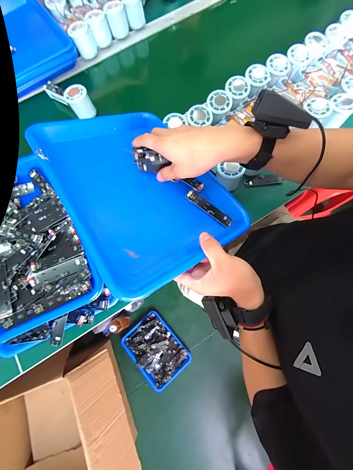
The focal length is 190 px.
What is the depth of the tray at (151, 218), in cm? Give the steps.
Edge pixels: (52, 121), (148, 295)
True span ≈ 34.4 cm
Span in the image = √((148 − 52)² + (295 − 121)²) = 199 px
Distance from the camera = focal length × true span / span in the image = 190 × 34.4 / 199 = 32.8 cm
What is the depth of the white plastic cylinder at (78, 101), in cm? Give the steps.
Edge pixels: (71, 85), (87, 119)
True span ≈ 9.5 cm
Span in the image = √((87 − 71)² + (119 − 85)²) = 38 px
Distance from the camera = focal length × true span / span in the image = 190 × 9.5 / 38 = 47.5 cm
